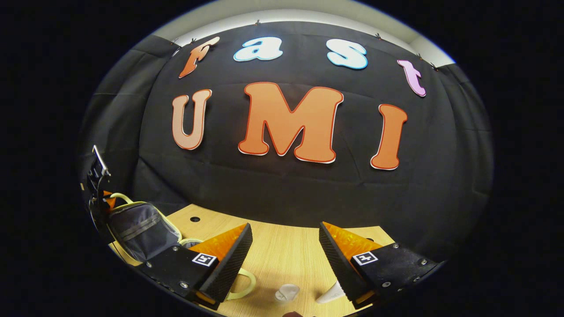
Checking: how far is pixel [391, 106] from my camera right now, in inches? Roughly 15.9 inches.
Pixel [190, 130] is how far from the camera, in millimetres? Roughly 528 millimetres.
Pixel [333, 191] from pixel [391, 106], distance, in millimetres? Roughly 468 millimetres.
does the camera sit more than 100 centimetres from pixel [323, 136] No.
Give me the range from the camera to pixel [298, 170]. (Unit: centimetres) Roughly 51.1 centimetres.
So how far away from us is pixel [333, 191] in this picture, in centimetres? Roughly 51.9 centimetres.
